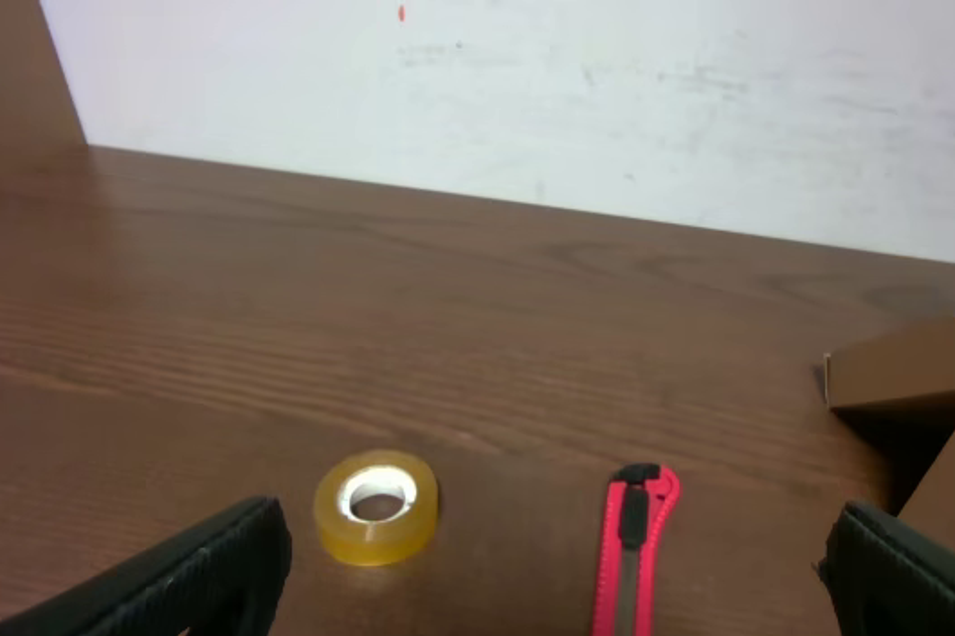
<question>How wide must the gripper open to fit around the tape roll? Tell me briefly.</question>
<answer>Just about 5.5 cm.</answer>
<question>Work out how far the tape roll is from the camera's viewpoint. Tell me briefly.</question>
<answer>About 28.9 cm.</answer>
